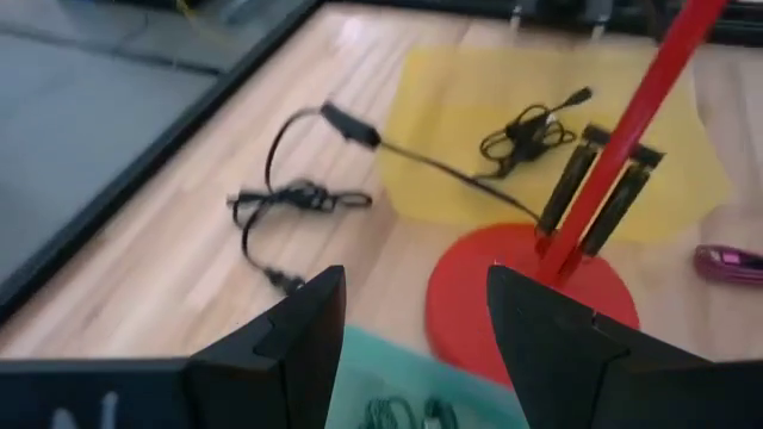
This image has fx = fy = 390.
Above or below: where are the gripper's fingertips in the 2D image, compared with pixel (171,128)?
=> below
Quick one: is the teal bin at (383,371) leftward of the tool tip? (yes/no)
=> yes
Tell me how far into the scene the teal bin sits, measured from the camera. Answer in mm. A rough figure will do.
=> about 268 mm
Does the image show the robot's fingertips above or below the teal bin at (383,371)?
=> above
